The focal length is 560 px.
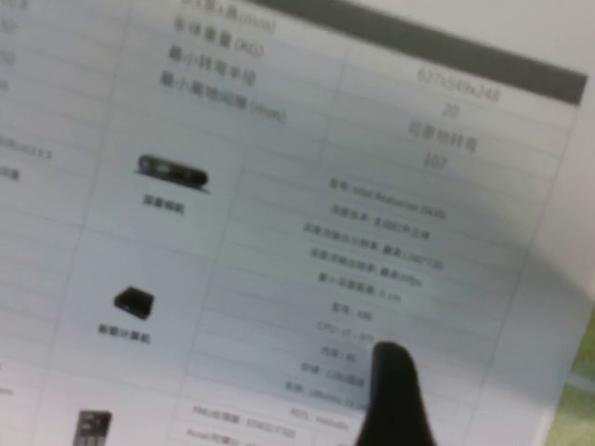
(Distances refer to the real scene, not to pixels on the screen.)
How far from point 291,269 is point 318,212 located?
0.045 feet

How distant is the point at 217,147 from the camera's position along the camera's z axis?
0.385 ft

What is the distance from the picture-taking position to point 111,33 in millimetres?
114

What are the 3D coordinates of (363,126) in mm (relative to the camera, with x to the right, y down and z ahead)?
(14, -23, 118)

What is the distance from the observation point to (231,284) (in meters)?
0.12

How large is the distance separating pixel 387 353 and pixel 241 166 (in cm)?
4.8

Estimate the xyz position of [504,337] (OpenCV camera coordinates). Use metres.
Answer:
(0.046, 0.022, 0.124)

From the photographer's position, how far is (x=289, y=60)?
0.12 m

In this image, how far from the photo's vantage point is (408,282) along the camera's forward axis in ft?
0.40

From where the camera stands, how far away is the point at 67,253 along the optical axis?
11.9cm

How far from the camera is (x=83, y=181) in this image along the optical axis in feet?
0.38

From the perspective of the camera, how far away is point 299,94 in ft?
0.38

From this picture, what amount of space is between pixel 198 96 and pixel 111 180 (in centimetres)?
2.5

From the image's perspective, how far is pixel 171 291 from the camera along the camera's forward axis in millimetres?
121

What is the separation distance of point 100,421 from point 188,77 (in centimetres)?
7.7

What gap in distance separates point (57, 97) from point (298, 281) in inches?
2.45

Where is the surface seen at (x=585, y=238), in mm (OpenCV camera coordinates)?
(61, 1, 121)

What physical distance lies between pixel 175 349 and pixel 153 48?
6.3 cm
